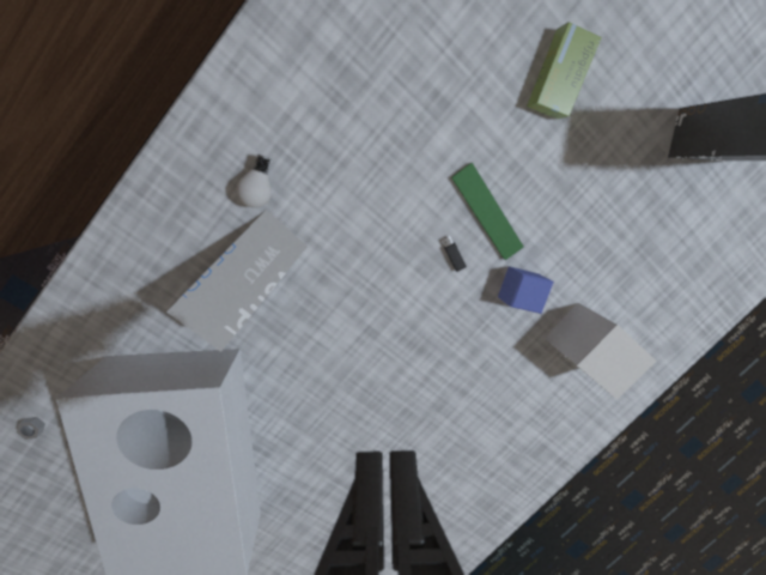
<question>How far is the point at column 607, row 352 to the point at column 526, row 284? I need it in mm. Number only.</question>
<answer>87</answer>
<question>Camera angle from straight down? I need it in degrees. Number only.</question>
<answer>18</answer>
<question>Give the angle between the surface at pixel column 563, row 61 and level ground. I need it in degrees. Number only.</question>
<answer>0</answer>
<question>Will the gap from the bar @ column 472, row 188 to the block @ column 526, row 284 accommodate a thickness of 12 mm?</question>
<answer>No.</answer>
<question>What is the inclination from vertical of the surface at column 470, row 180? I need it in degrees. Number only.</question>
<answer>90</answer>
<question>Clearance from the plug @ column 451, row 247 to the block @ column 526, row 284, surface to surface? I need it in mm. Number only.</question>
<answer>39</answer>
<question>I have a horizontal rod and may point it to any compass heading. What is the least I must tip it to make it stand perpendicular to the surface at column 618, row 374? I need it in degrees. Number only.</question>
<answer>90</answer>
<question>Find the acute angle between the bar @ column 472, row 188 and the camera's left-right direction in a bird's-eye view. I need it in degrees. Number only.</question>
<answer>54</answer>
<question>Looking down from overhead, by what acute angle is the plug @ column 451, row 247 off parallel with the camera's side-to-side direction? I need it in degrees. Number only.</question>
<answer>61</answer>
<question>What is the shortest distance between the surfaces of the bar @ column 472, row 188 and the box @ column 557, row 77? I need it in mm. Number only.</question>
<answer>60</answer>
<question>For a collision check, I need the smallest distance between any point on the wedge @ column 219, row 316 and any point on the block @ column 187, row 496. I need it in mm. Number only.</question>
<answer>31</answer>
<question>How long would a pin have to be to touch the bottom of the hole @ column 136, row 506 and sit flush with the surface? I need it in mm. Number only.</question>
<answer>21</answer>
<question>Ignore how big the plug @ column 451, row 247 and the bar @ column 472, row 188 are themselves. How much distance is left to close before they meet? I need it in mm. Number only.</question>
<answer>27</answer>
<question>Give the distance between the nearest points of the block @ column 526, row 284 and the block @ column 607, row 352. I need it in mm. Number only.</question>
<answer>40</answer>
